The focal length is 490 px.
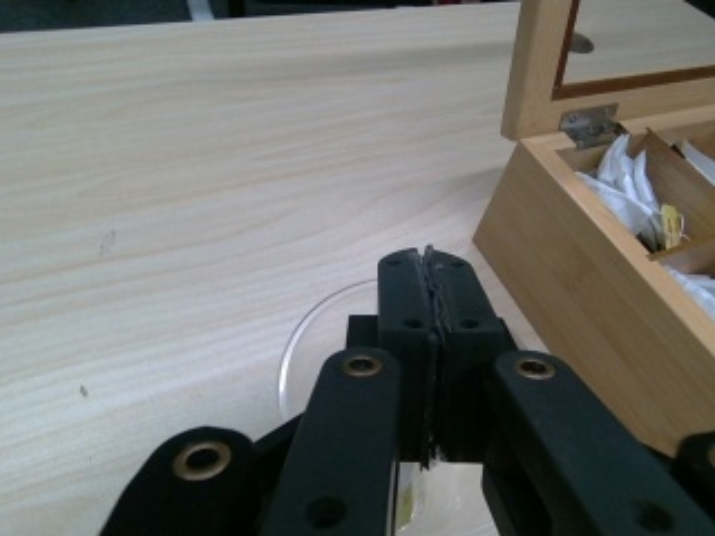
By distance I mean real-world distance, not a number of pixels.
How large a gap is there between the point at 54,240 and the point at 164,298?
0.07 metres

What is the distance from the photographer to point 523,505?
0.220 ft

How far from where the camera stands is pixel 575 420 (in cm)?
5.9

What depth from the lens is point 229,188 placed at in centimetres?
28.6

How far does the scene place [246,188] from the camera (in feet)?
0.94

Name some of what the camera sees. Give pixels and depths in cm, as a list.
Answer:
- box wall (579, 293): 21.5 cm

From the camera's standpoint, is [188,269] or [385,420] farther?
[188,269]

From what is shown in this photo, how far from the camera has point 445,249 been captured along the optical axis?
0.28 m

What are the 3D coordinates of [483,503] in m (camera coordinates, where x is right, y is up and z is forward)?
(0.052, -0.096, 0.195)

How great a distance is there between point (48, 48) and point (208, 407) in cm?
30.1

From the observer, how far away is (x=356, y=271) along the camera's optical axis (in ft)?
0.85

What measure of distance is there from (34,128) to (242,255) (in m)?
0.16

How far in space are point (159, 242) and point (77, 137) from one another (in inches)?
3.97

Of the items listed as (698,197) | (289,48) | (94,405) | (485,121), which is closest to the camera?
(94,405)

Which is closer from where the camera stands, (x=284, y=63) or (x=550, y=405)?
(x=550, y=405)

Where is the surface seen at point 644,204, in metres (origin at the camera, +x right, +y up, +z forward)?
(0.126, 0.028, 0.206)

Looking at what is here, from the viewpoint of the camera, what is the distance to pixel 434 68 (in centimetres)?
40.3

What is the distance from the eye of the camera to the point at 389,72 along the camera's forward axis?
389mm
